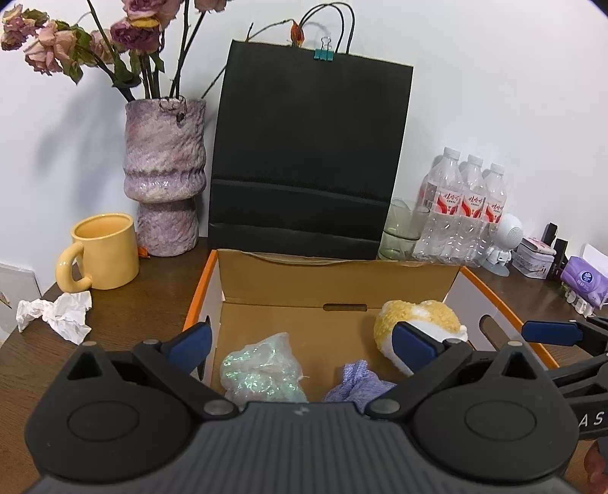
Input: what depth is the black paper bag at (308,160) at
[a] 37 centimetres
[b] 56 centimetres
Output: [a]
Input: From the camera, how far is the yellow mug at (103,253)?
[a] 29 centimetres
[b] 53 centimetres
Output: [a]
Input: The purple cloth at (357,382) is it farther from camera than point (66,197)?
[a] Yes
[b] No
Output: [b]
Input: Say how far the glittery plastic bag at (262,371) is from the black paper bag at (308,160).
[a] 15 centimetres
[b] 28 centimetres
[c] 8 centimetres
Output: [b]
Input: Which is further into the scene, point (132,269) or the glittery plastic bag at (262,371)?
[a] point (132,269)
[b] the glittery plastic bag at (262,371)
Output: [a]
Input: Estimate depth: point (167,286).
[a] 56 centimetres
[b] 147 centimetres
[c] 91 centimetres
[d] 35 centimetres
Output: [d]
